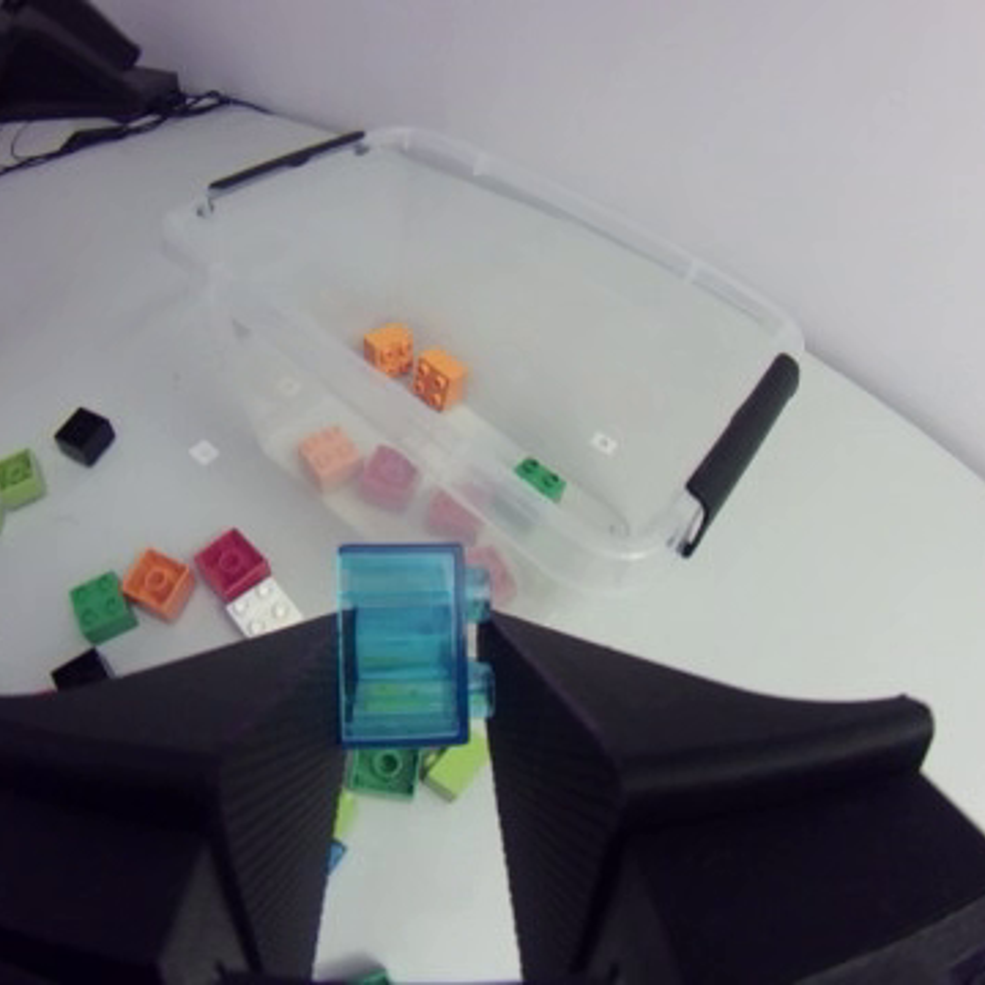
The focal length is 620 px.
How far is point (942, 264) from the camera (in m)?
0.40
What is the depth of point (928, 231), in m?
0.39
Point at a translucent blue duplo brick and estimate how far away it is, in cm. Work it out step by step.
Location: (411, 597)
Opposite edges: (414, 545), (414, 745)
Apparent size = 745 − 545 = 200 px
Actual size ≈ 3.2 cm
Distance = focal length × actual size / apparent size = 620 × 3.2 / 200 = 9.9 cm
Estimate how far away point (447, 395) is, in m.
0.43
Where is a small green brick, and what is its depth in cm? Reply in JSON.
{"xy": [17, 469], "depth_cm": 36.5}
